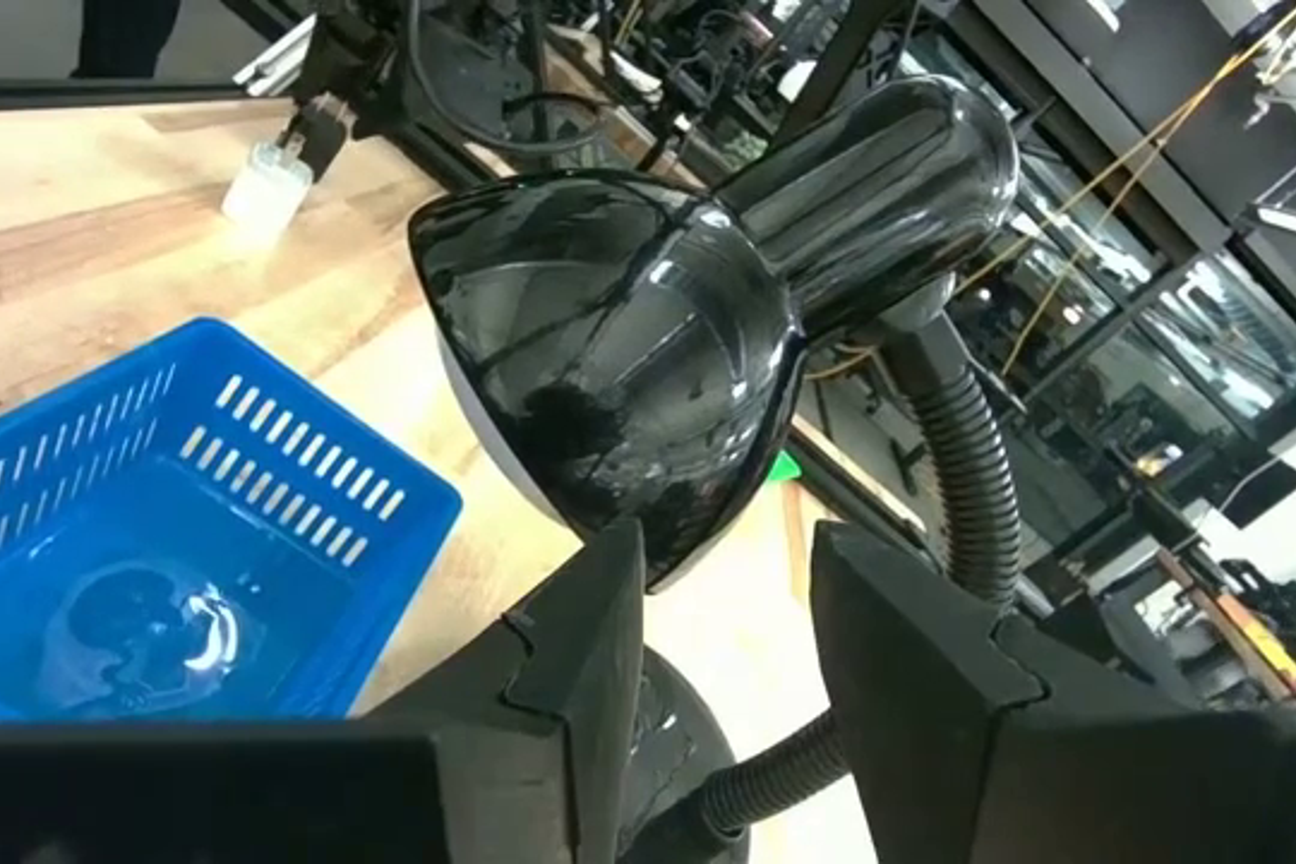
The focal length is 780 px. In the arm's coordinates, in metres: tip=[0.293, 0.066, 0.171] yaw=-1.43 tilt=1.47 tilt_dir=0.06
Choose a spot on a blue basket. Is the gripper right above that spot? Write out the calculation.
Blue basket: pixel (174, 531)
Going straight down, the gripper lands: below the image
Gap right in the image ≈ -0.091 m
Gap up in the image ≈ 0.133 m
Image right, in the arm's axes = (cos(yaw), sin(yaw)) = (cos(-1.43), sin(-1.43)) = (0.140, -0.990)
Image up, in the arm's axes = (-sin(yaw), cos(yaw)) = (0.990, 0.140)
Move = gap right · image right + gap up · image up = -0.091 · (0.140, -0.990) + 0.133 · (0.990, 0.140) = (0.119, 0.109) m
Goal = tip + move = (0.293, 0.066) + (0.119, 0.109) = (0.412, 0.175) m
Length of the move = √(0.119² + 0.109²) = 0.161 m
Lined up (within 0.02 m)? 0.161 ≥ 0.02, so no
